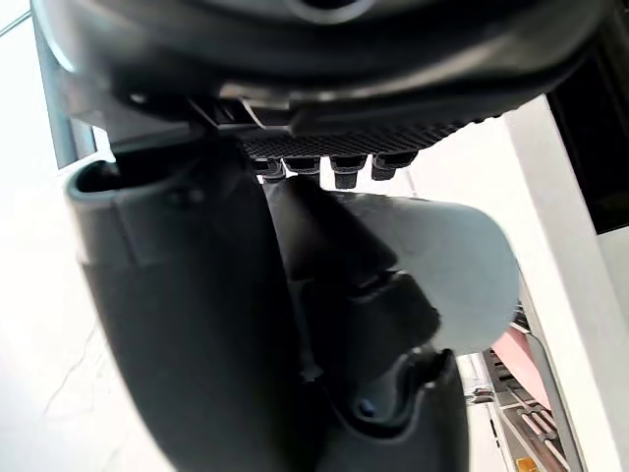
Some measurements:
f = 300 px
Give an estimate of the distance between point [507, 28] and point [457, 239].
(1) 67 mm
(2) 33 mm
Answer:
(1) 67 mm
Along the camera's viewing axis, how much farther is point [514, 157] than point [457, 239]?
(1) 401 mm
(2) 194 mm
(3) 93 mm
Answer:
(2) 194 mm
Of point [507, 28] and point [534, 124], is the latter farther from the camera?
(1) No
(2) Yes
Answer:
(2) Yes
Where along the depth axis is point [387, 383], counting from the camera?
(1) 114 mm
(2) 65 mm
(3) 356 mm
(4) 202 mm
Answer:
(2) 65 mm
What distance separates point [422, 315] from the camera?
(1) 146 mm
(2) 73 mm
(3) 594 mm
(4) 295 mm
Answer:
(2) 73 mm
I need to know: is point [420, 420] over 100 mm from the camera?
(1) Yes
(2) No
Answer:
(2) No
